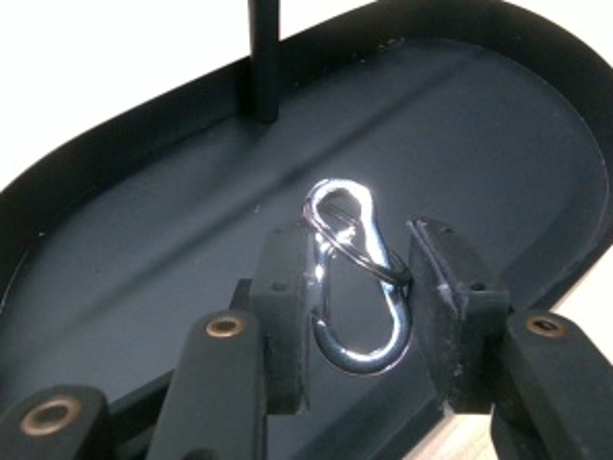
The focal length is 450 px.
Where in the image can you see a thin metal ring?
(349, 232)

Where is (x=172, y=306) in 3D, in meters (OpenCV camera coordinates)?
(-0.050, 0.028, 0.168)

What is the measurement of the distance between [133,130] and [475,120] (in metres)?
0.165

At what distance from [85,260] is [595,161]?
0.242 m

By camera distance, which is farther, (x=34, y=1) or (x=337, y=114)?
(x=34, y=1)

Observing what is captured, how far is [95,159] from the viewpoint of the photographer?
0.592 ft

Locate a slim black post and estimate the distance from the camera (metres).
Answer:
(263, 46), 0.182 metres

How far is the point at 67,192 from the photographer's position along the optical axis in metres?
0.180

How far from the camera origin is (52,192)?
0.569 ft

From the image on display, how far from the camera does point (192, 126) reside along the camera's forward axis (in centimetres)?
20.4

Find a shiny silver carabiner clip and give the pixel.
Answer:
(356,289)

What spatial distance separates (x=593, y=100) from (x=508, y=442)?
0.737ft

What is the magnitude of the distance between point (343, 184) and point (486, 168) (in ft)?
0.434

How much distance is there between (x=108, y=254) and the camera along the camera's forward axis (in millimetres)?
176

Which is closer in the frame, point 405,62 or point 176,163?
point 176,163

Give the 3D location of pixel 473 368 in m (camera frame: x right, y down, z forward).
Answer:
(0.029, 0.024, 0.076)

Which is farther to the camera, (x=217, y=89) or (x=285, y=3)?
(x=285, y=3)

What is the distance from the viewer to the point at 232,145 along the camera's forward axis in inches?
8.13

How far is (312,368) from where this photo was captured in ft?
0.532

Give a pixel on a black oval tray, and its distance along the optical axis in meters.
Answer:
(15, 248), 0.167 meters

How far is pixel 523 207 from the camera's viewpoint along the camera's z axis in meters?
0.205
